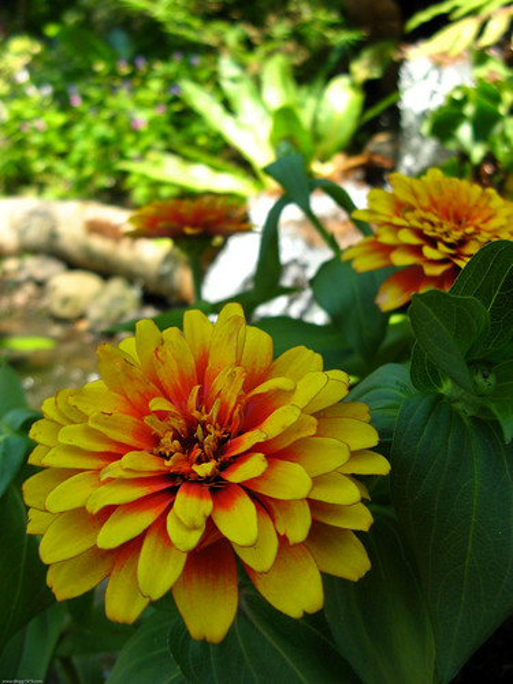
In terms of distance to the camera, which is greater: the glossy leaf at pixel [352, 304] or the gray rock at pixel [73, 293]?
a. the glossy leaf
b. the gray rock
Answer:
b
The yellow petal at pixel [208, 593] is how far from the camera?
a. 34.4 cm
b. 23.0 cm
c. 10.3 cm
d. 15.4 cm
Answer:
b
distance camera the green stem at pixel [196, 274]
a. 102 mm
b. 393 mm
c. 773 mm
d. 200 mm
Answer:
b
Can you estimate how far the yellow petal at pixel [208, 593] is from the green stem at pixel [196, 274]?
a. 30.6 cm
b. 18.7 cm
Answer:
b
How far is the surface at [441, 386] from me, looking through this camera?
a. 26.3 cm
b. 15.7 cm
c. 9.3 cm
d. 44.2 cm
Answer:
a
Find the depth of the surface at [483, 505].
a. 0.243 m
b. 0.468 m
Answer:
a
